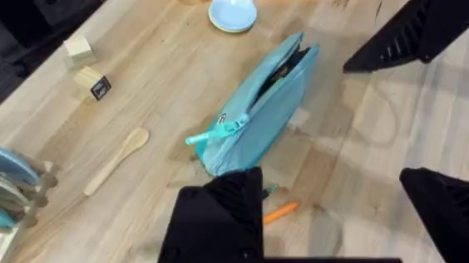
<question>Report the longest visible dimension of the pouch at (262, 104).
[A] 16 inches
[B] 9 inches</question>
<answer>[B]</answer>
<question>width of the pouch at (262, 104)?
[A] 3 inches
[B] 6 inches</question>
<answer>[A]</answer>
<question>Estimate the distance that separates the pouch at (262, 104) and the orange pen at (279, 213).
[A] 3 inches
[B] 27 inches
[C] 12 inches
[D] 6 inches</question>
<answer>[D]</answer>
